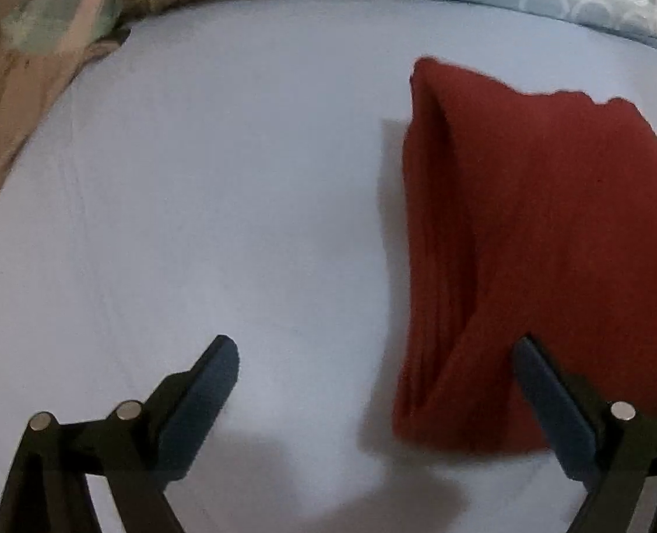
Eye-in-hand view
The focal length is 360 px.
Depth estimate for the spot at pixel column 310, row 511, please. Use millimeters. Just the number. 151
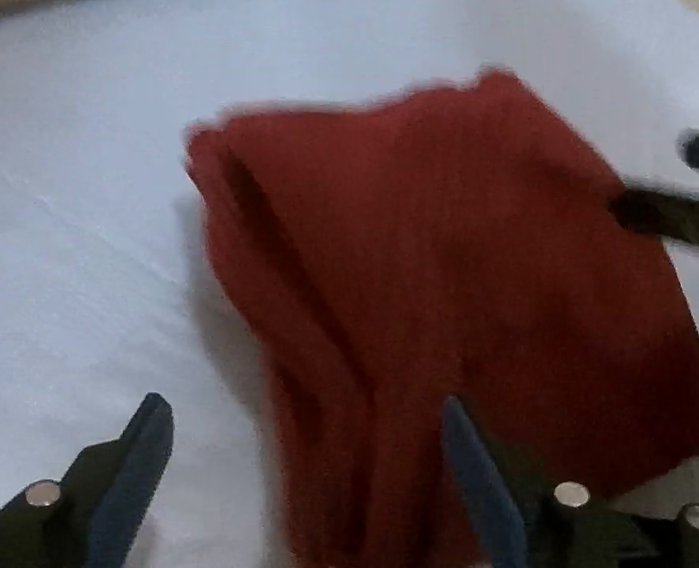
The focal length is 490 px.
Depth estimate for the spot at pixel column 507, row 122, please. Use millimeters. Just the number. 241
